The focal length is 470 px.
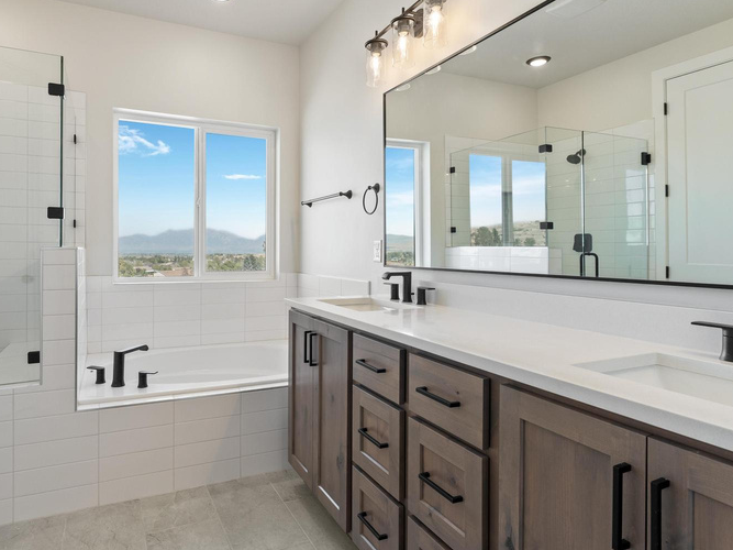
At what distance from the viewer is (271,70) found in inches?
134

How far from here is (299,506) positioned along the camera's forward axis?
7.18 ft

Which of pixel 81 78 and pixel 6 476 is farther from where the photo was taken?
pixel 81 78

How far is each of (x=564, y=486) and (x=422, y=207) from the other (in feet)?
4.80

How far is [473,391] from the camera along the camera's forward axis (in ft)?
3.88

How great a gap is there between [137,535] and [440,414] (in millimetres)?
1477

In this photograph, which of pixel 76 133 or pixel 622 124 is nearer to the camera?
pixel 622 124

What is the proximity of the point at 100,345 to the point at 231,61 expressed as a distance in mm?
2167

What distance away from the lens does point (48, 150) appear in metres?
2.16

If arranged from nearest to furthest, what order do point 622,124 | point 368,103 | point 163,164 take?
point 622,124 → point 368,103 → point 163,164

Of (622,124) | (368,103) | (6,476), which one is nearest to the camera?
(622,124)

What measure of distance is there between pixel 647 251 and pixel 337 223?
6.25ft

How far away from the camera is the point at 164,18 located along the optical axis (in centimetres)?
295

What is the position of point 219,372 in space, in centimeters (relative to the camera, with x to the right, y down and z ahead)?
(-104, 67, 325)

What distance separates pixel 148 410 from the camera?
2209 mm

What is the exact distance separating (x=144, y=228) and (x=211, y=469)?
170 cm

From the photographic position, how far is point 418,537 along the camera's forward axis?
55.3 inches

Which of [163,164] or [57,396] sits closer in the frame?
[57,396]

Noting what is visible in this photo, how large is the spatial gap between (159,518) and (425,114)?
2160 mm

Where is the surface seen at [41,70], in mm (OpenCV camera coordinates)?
(-1644, -1030, 2149)

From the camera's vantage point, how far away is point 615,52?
1463 millimetres

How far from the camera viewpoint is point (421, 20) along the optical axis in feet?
6.90

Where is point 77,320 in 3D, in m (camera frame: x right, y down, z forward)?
(-1.35, 0.21, 2.07)
